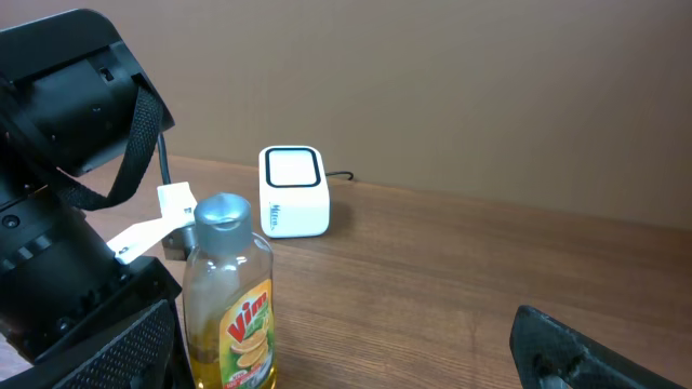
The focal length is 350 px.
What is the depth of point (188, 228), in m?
0.220
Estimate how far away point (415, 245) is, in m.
0.466
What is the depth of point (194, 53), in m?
0.616
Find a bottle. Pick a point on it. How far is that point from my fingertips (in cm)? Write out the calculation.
Where the fingertips would meet: at (341, 322), depth ≈ 9.5 cm
Bottle: at (227, 282), depth ≈ 19.8 cm
Ahead = object depth - fingertip depth = 19.8 - 9.5 = 10.3 cm
Right of the fingertips ≈ -6.5 cm
Down from the fingertips ≈ 1.6 cm
Straight-line distance = √(ahead² + right² + down²) = √(10.3² + (-6.5)² + 1.6²) = 12.3 cm
